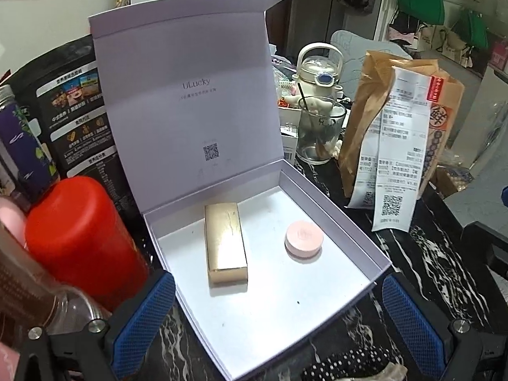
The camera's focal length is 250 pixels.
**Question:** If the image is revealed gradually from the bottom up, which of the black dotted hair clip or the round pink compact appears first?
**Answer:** the black dotted hair clip

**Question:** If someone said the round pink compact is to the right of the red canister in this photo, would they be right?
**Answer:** yes

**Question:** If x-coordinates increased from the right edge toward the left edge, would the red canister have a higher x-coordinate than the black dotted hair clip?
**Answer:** yes

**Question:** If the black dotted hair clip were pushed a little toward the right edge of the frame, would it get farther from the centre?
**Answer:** yes

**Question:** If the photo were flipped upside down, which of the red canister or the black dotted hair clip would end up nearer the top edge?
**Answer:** the black dotted hair clip

